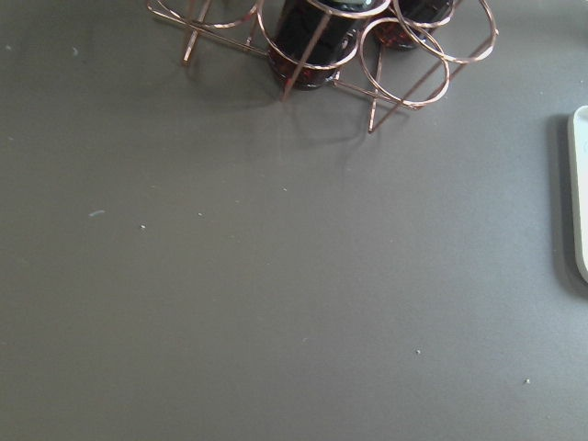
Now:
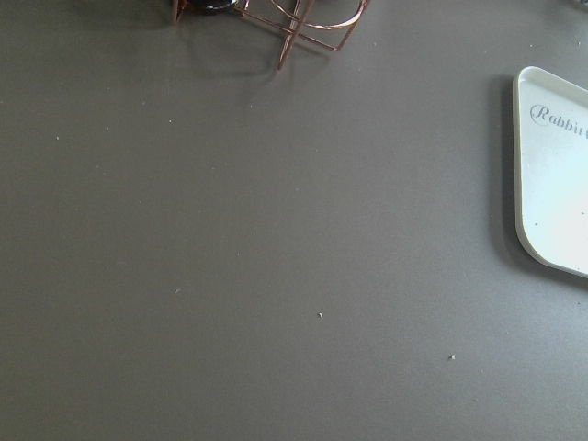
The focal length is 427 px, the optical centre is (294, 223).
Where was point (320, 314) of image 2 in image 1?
[418, 351]
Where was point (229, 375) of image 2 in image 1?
[352, 407]
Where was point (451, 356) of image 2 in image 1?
[526, 380]
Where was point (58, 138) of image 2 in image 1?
[201, 214]
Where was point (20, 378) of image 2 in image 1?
[198, 419]
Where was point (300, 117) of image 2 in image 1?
[389, 174]
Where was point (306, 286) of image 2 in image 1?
[405, 327]
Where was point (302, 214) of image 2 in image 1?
[397, 263]
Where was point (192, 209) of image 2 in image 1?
[310, 266]
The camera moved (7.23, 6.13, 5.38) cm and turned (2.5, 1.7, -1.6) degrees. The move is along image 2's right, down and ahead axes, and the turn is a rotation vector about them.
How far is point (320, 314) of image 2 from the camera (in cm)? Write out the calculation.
Same point in image 1: (418, 351)
Lens distortion: small
Without the rotation = (418, 351) rotated by (-2.5, -1.7, 1.6) degrees = (402, 374)
Parallax in x = 402 - 320 = 82 px
Pixels from centre = 402 - 294 = 108 px
Depth = (focal length × move right - pixels from centre × move ahead) / parallax = (427 × 7.23 - 108 × 5.38) / 82 = (3087.21 - 581.04) / 82 = 2506.17 / 82 = 30.6 cm
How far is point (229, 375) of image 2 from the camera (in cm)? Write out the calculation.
Same point in image 1: (352, 407)
Lens distortion: small
Without the rotation = (352, 407) rotated by (-2.5, -1.7, 1.6) degrees = (335, 430)
Parallax in x = 335 - 229 = 106 px
Pixels from centre = 335 - 294 = 41 px
Depth = (focal length × move right - pixels from centre × move ahead) / parallax = (427 × 7.23 - 41 × 5.38) / 106 = (3087.21 - 220.58) / 106 = 2866.63 / 106 = 27.0 cm
